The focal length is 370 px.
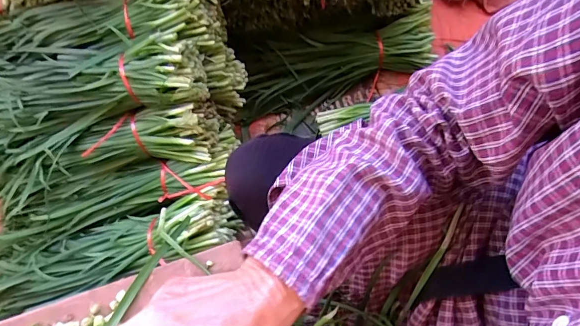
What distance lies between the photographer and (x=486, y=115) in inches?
10.85

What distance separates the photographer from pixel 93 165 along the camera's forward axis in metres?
0.64

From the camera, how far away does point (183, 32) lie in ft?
1.92

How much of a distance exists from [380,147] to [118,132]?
461 mm

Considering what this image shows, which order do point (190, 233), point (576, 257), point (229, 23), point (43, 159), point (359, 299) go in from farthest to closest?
point (229, 23), point (43, 159), point (190, 233), point (359, 299), point (576, 257)

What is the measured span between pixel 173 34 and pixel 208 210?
10.18 inches

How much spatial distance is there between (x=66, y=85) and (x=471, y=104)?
0.57 meters

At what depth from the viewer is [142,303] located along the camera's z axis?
1.143 ft

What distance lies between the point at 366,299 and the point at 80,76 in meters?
0.52

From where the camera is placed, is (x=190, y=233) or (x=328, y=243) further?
(x=190, y=233)

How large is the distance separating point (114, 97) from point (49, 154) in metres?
0.16

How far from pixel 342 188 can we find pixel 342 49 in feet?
1.93

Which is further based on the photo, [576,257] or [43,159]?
[43,159]

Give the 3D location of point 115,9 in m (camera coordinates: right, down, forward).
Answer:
(-0.273, -0.239, 0.600)

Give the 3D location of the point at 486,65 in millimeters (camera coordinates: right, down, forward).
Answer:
(155, -77, 293)

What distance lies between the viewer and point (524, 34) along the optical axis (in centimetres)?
23.3

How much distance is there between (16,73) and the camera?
62.7 cm

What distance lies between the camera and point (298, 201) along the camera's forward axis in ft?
0.95

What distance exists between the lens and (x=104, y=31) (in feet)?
1.94

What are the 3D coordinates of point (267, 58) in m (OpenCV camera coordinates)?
(-0.048, -0.220, 0.803)

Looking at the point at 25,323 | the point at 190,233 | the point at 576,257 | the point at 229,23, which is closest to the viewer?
the point at 576,257

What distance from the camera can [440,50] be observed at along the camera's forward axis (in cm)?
84.3

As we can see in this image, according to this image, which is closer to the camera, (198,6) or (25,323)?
(25,323)
